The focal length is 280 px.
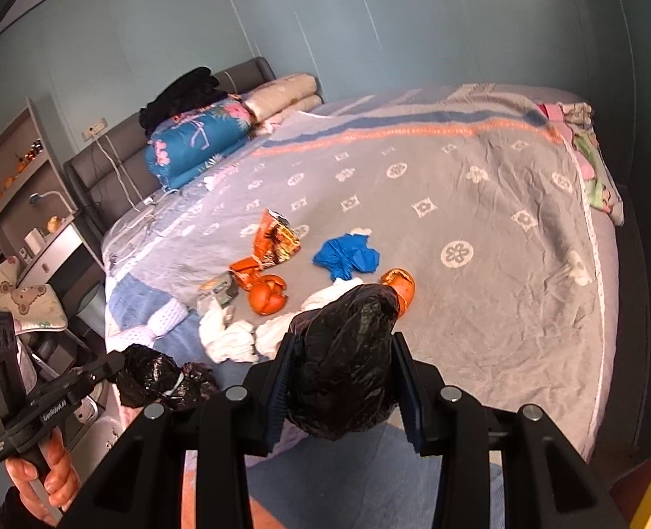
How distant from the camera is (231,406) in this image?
0.073 meters

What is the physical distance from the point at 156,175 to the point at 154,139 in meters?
0.367

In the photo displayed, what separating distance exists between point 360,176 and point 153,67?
6.983 feet

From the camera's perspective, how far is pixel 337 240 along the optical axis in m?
0.390

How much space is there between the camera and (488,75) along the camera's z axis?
1.050 m

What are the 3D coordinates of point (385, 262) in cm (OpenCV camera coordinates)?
(7.9, -0.2, 36.7)

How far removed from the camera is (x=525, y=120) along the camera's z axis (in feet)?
1.548

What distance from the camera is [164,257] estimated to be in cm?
69.7

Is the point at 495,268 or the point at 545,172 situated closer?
the point at 495,268

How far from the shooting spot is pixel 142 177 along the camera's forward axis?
1.591 m

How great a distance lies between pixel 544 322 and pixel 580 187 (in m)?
0.268

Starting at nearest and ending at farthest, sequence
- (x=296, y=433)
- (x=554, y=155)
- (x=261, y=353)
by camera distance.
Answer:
1. (x=296, y=433)
2. (x=261, y=353)
3. (x=554, y=155)

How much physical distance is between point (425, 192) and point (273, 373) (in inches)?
16.84

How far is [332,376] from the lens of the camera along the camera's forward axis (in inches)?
3.62

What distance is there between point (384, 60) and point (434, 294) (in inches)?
67.54

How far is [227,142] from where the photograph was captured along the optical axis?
4.814ft

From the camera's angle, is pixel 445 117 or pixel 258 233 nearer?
pixel 258 233

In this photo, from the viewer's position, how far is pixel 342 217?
1.625ft

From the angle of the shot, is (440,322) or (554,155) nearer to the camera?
(440,322)

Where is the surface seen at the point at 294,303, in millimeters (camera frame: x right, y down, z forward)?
(-42, 52, 374)

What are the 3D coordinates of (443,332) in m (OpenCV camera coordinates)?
(0.116, 0.067, 0.255)

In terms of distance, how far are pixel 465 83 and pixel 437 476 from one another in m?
1.685

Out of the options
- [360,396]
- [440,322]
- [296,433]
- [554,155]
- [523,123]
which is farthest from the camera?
[523,123]
